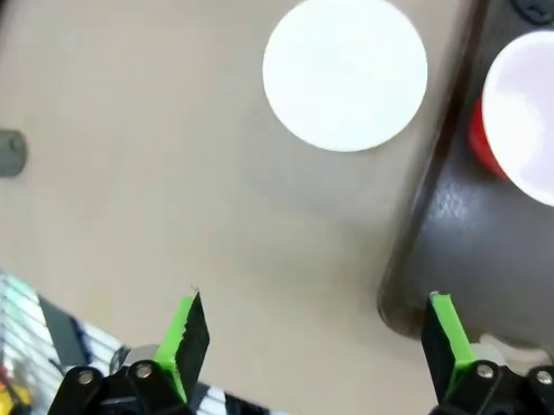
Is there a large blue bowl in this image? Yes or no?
No.

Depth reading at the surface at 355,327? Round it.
About 32 cm.

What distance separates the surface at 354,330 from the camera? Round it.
About 32 cm.

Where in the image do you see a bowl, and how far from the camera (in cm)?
345,71, 26 cm

